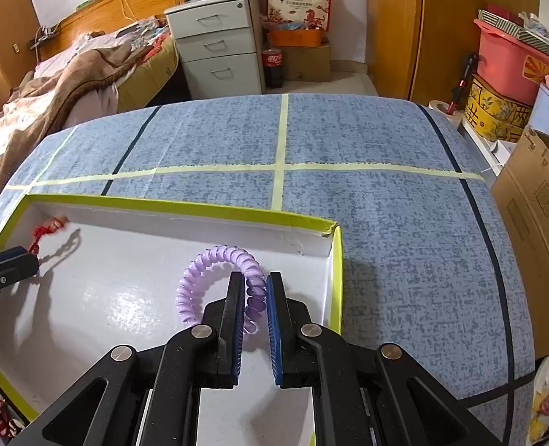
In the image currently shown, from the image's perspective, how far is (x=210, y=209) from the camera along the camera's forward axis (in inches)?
5.35

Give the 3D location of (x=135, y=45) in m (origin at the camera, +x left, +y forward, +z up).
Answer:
(0.677, 0.935, 0.889)

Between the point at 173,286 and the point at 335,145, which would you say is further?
the point at 335,145

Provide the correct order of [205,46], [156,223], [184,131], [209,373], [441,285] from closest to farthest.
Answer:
[209,373]
[441,285]
[156,223]
[184,131]
[205,46]

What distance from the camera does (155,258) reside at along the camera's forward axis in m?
0.151

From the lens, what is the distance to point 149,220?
0.151 meters

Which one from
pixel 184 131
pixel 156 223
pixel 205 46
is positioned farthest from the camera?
pixel 205 46

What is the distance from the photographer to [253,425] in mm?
95

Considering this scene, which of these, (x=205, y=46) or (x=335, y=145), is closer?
(x=335, y=145)

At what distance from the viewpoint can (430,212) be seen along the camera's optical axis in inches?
6.26

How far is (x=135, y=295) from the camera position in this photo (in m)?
0.137

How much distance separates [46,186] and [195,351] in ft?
0.976

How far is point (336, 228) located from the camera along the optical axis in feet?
0.399

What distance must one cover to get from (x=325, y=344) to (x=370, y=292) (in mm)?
73

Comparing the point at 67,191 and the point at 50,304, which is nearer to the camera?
the point at 50,304

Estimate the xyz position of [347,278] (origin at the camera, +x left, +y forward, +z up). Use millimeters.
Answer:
(-41, 139, -31)

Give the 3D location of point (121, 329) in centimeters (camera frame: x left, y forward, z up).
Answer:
(8.8, 12.4, -6.4)

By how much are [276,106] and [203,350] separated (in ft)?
0.776

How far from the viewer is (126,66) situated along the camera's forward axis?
780 millimetres

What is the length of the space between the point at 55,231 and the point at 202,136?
0.167 metres

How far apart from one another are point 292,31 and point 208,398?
4.878 ft

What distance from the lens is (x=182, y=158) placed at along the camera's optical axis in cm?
21.0

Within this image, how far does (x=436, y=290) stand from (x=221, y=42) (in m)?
1.251
